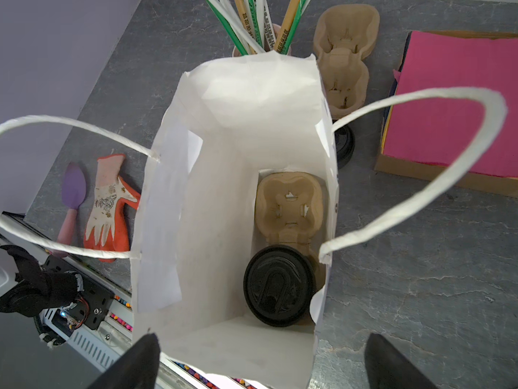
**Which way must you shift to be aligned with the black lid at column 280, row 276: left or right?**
Right.

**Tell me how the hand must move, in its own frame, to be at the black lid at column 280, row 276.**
Right 2.3 cm, then down 10.6 cm, then forward 16.5 cm.

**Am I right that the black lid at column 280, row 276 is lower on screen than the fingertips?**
No.

